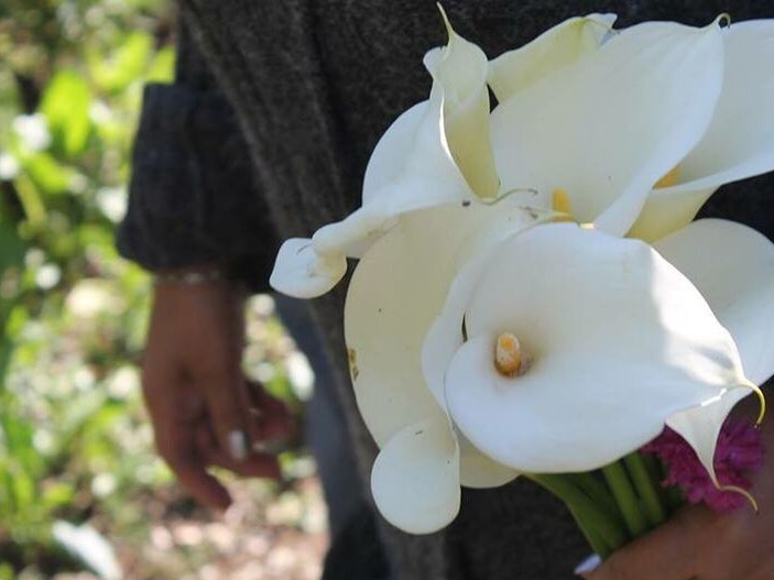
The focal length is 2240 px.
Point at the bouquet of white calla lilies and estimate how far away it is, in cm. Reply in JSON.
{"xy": [567, 274], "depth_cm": 93.1}
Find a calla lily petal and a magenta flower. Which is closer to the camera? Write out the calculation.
Calla lily petal: pixel (584, 351), depth: about 92.6 cm
Magenta flower: pixel (727, 463), depth: about 103.6 cm
Comparison: 92.6 < 103.6
Answer: calla lily petal
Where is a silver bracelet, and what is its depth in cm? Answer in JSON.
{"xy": [189, 276], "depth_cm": 148.7}
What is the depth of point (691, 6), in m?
1.12
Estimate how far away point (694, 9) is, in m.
1.13
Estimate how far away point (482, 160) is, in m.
0.98
